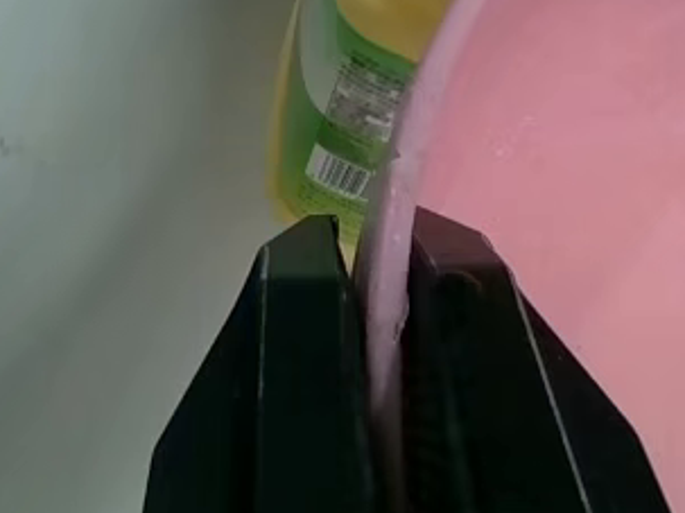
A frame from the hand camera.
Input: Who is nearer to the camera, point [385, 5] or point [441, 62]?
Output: Point [441, 62].
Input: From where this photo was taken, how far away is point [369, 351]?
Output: About 7.5 cm.
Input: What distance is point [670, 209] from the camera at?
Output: About 14.3 cm.
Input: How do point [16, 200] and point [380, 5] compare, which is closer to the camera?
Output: Point [380, 5].
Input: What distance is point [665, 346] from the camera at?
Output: About 14.0 cm.
